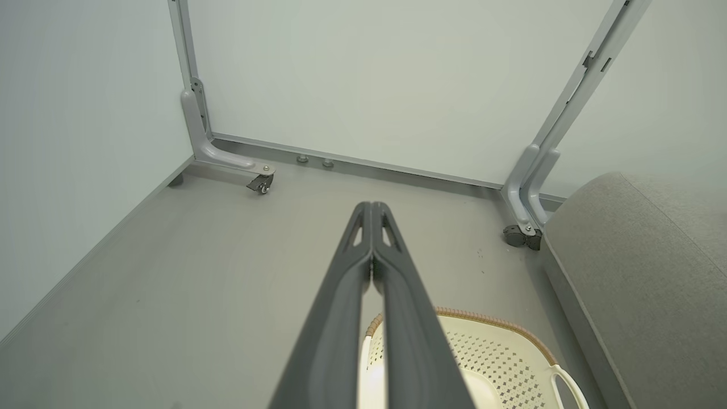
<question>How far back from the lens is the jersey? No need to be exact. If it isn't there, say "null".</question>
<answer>null</answer>
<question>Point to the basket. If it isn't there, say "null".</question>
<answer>(494, 351)</answer>
